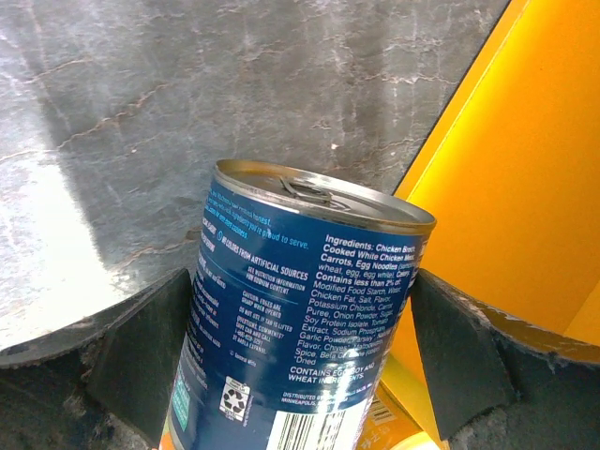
The sideways correction needed to align the end effector with the blue Progresso soup can @ [309, 260] is 0.3 cm right.
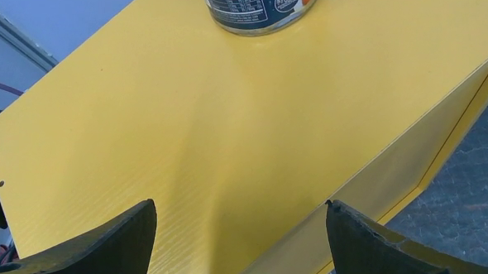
The sideways correction needed to align the end effector with the blue Progresso soup can @ [248, 3] is 0.5 cm right.
